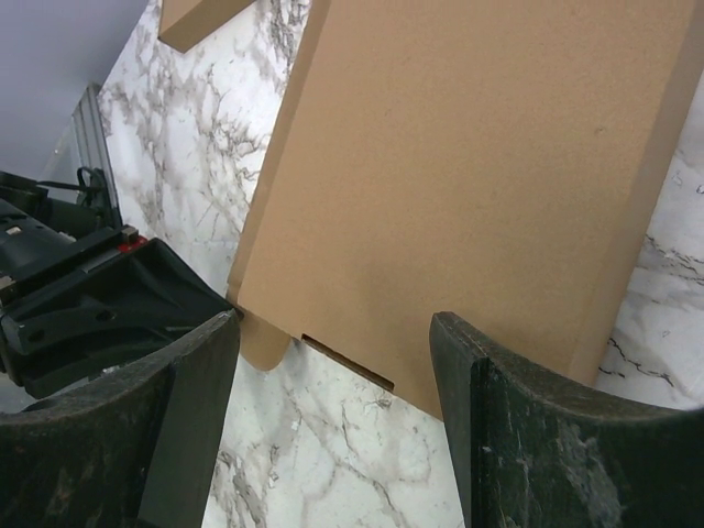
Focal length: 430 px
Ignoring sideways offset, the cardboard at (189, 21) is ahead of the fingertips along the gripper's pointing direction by 40.9 cm.
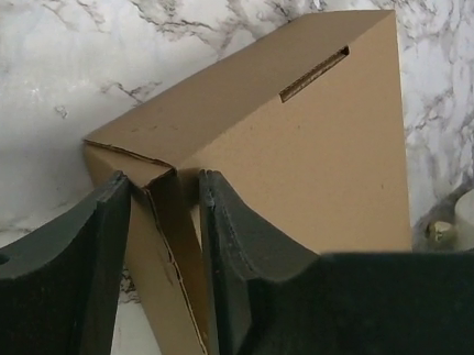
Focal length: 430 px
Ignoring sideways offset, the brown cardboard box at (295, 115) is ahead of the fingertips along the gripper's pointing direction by 4.3 cm.
